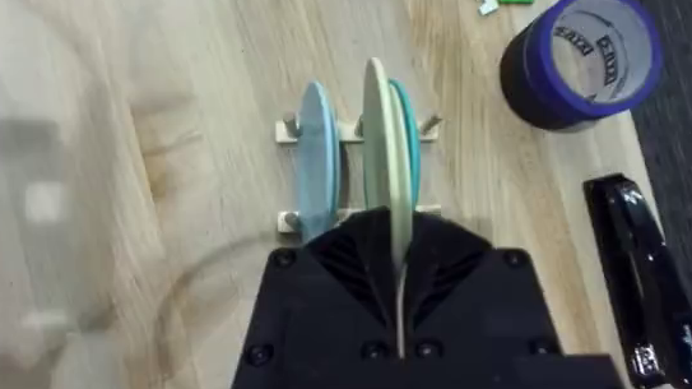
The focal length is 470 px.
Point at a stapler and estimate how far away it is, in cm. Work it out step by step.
Pixel: (660, 334)
Opposite edges: (617, 174), (673, 387)
Span in the image = sqrt((673 - 617)^2 + (387 - 174)^2) = 220 px
Physical span: about 17.0 cm
Depth = focal length * physical span / span in the image = 470 * 17.0 / 220 = 36.3 cm
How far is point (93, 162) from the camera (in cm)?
34.2
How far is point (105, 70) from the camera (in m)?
0.348
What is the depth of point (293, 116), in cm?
35.8
